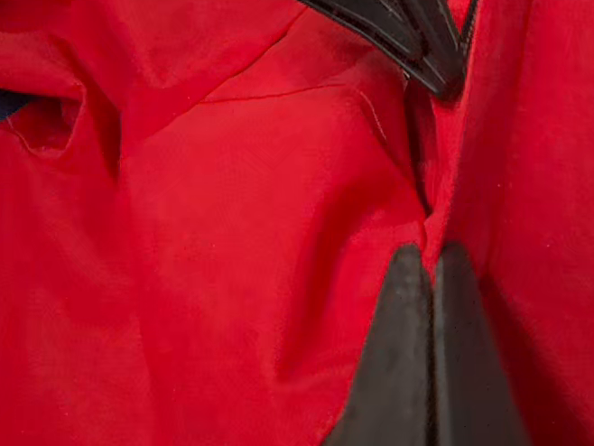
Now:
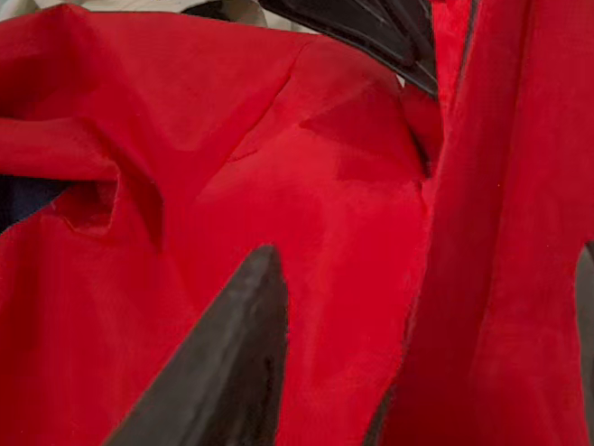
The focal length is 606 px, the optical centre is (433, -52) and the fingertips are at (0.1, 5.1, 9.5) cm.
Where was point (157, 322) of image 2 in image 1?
[109, 262]
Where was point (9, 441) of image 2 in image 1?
out of view
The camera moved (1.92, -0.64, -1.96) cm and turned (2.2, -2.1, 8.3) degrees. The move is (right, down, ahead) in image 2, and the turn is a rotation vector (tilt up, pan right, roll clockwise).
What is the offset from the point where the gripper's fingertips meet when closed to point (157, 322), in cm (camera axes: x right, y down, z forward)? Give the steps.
Match in image 1: (109, 262)
Lens distortion: small
With the camera's turn undone = (109, 262) rotated by (-2.2, 2.1, -8.3) degrees = (180, 329)
Disparity in x = 180 - 157 = 23 px
Pixels from centre = 180 - 433 = -253 px
Depth = (focal length * move right - pixels from centre * move ahead) / disparity = (606 * 1.92 - (-253) * (-1.96)) / 23 = (1163.52 - 495.88) / 23 = 667.64 / 23 = 29.0 cm
Right of the camera ~ -13.2 cm
Down from the camera ~ 16.8 cm
Offset = (right, down, depth) - fingertips = (-13.2, 16.8, 29.0) - (0.1, 5.1, 9.5) = (-13.3, 11.7, 19.5) cm
Would closing now pinch that exact spot? no
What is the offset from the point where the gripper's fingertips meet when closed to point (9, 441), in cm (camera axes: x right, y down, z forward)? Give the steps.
Match in image 1: out of view, so can't triangulate
Estimated depth ~ 24.5 cm
Right of the camera ~ -17.2 cm
Down from the camera ~ 18.6 cm
Offset = (right, down, depth) - fingertips = (-17.2, 18.6, 24.5) - (0.1, 5.1, 9.5) = (-17.3, 13.5, 15.0) cm
Would closing now pinch that exact spot? no
